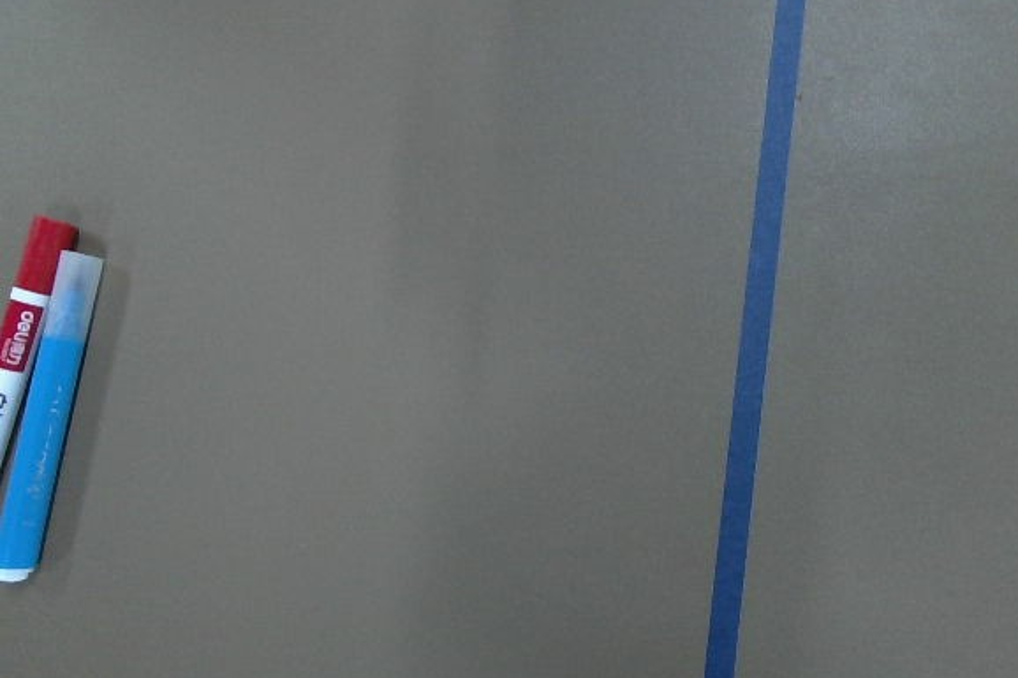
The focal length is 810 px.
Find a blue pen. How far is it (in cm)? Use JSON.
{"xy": [48, 407], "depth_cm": 32.4}
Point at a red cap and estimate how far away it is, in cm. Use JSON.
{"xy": [53, 236], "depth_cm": 33.2}
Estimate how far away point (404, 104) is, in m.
0.324
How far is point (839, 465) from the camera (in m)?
0.283
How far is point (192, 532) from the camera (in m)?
0.320
